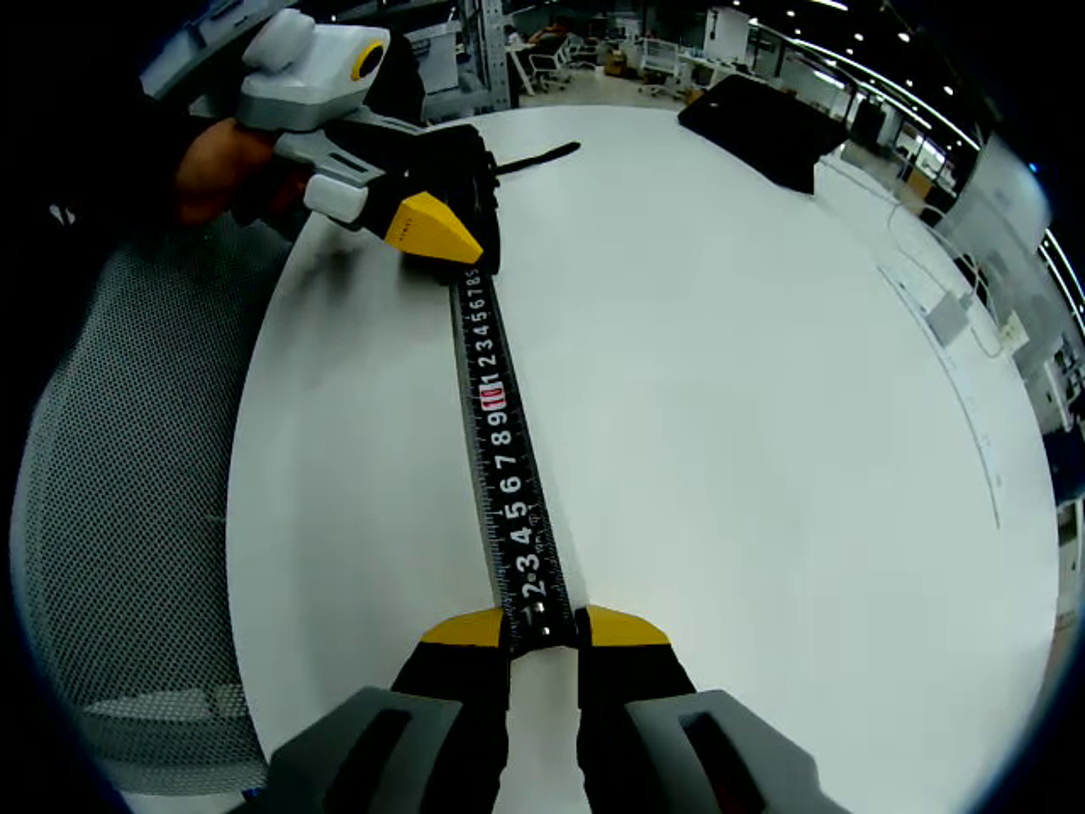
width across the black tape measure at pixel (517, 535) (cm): 2
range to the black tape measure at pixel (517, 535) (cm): 12
